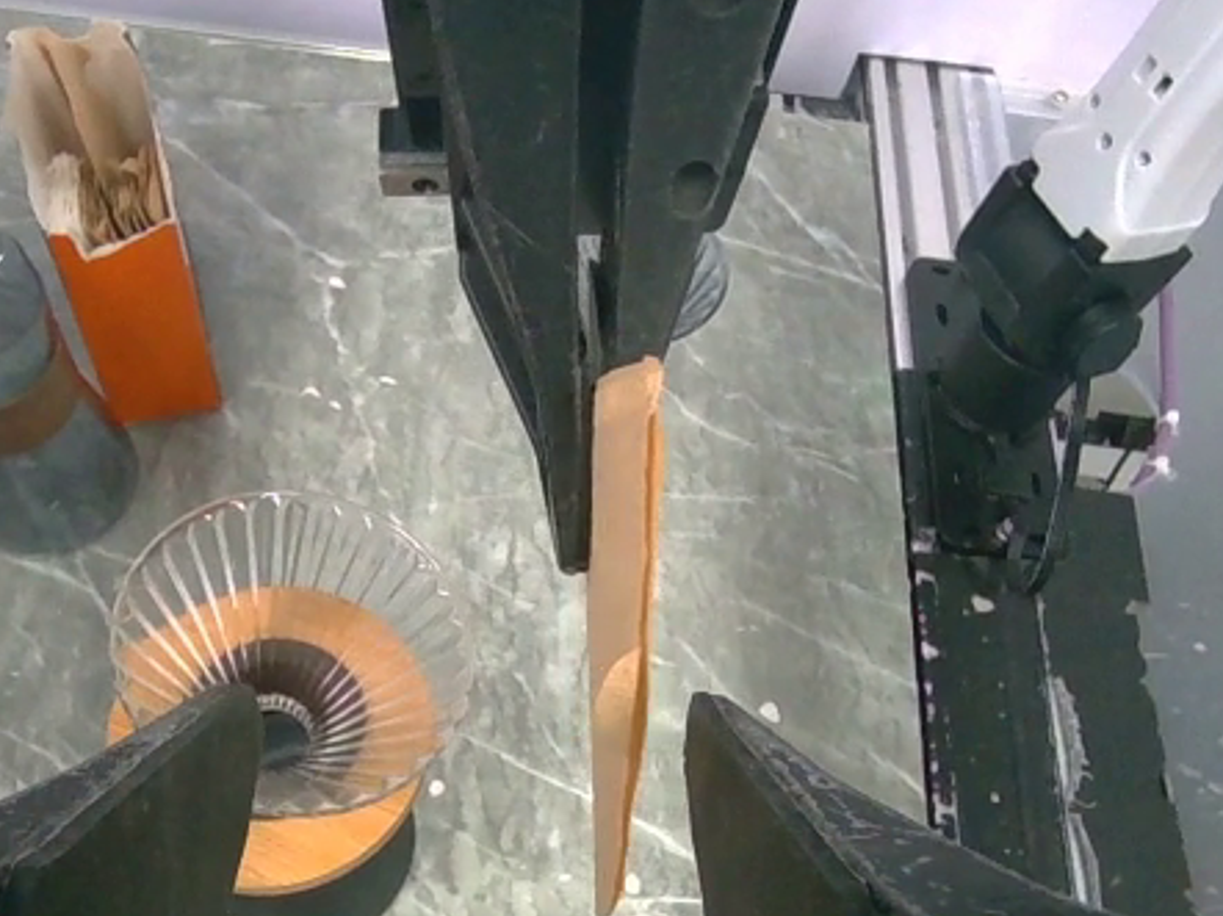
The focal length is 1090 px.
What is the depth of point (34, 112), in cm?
47.5
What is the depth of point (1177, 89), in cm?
40.2
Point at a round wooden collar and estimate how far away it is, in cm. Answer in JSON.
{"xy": [297, 856], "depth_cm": 32.1}
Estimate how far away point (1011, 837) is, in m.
0.489
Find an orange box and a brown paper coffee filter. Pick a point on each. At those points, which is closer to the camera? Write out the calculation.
Orange box: at (81, 103), depth: about 47.2 cm
Brown paper coffee filter: at (629, 394), depth: about 19.7 cm
Comparison: 19.7 < 47.2
Answer: brown paper coffee filter
